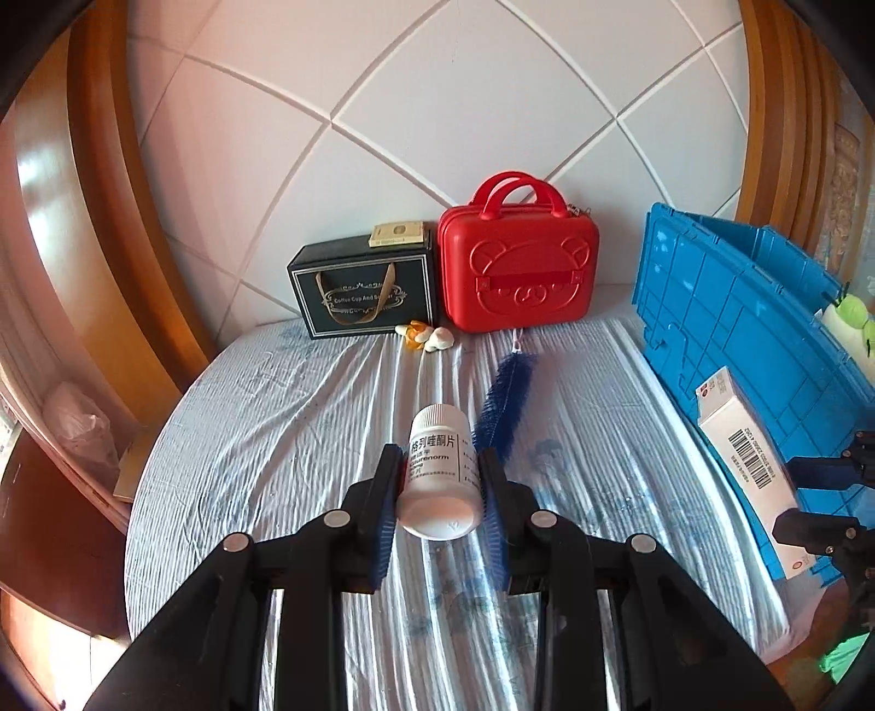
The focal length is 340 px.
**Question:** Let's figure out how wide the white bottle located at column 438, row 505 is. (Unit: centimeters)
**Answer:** Probably around 2.3 cm.

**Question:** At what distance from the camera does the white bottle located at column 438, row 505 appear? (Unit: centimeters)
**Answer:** Estimated at 9.6 cm.

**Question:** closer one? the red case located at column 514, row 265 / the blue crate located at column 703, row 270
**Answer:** The closer one is the blue crate.

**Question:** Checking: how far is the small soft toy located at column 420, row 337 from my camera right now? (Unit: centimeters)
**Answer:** About 61.7 cm from the camera.

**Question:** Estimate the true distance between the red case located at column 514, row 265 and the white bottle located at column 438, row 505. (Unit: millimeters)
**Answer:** Roughly 519 mm in a straight line.

